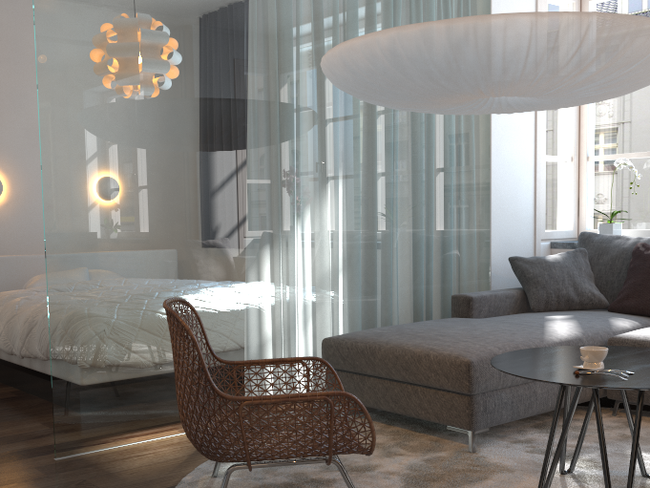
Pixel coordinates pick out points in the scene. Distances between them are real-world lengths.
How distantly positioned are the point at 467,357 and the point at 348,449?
0.95 m

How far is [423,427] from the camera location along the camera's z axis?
12.9 feet

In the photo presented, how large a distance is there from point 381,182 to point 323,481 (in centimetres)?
203

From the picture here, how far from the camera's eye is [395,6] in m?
4.75

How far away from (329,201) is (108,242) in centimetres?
128

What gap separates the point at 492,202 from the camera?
5322 mm

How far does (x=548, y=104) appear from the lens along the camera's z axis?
3.57 m

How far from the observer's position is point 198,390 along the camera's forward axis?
2.64 meters

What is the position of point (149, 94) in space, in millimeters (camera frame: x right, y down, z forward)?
(-777, -660, 3779)

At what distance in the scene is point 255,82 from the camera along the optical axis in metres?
4.15

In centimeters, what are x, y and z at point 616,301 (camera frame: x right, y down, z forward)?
(163, 32, 472)

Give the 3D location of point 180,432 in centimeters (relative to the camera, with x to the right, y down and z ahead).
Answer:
(-67, 88, 389)

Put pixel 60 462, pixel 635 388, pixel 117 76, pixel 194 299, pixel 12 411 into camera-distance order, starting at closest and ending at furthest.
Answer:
pixel 635 388 → pixel 60 462 → pixel 117 76 → pixel 194 299 → pixel 12 411

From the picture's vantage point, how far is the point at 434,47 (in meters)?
2.93

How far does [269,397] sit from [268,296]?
162 cm

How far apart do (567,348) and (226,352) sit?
63.8 inches

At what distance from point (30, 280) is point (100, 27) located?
3.03m

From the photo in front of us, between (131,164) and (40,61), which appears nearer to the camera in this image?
(40,61)

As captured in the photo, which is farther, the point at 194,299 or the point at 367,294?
the point at 367,294

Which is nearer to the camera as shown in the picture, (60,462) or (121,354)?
(60,462)

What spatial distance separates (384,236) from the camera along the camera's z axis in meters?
4.72

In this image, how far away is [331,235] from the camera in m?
4.47

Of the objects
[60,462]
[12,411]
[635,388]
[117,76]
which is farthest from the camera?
[12,411]
